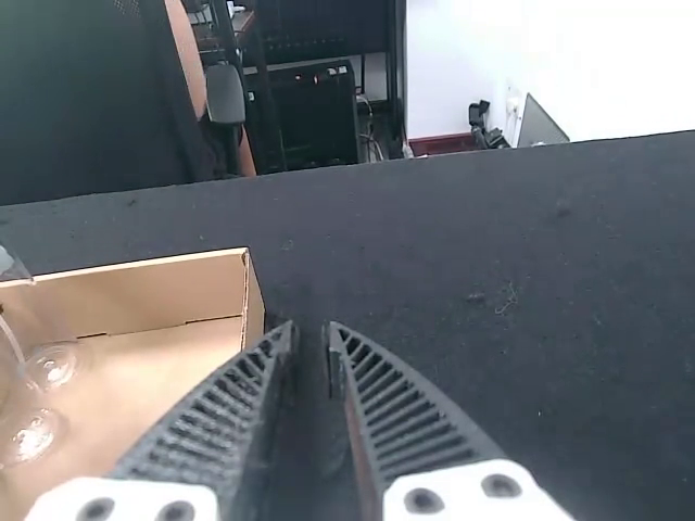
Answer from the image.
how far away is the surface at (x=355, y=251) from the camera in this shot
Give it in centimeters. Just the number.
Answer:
31.9
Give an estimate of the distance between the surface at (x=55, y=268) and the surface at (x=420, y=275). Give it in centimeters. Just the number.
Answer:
25.3
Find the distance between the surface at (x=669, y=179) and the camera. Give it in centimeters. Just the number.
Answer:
32.0
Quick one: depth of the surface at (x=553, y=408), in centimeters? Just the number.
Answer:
23.1
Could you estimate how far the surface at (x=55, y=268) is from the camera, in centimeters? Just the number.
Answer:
34.8
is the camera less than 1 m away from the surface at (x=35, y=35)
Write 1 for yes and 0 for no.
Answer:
1
